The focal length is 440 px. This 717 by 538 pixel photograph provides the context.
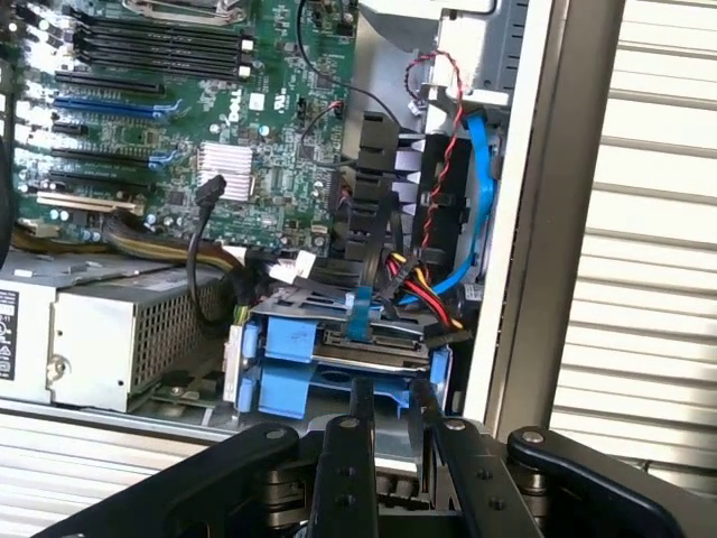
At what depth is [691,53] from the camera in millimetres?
367

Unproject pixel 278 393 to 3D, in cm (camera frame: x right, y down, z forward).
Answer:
(-4.5, 6.8, 24.8)

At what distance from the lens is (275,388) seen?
9.78 inches

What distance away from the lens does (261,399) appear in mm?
249

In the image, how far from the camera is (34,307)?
0.781 feet

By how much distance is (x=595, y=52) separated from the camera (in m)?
0.210

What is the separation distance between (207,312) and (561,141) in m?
0.261

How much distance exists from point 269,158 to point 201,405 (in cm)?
21.0

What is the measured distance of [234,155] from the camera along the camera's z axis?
1.201ft

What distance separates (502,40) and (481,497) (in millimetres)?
280

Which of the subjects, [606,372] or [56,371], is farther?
[606,372]

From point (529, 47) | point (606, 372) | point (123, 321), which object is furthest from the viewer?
point (606, 372)

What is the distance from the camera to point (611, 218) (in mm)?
388

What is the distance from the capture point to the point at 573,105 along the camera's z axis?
0.212 m

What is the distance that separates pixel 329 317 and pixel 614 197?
291 mm

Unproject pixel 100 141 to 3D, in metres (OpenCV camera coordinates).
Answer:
(-0.223, -0.114, 0.377)

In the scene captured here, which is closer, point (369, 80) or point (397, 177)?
point (397, 177)

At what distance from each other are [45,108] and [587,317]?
1.686 feet

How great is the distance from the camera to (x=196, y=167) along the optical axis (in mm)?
375

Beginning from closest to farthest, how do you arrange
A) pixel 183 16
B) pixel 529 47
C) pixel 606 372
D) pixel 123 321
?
pixel 529 47 → pixel 123 321 → pixel 183 16 → pixel 606 372

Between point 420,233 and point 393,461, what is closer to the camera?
point 393,461

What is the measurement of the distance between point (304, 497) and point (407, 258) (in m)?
0.123

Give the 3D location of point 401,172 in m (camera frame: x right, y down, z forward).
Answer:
(0.029, -0.068, 0.294)
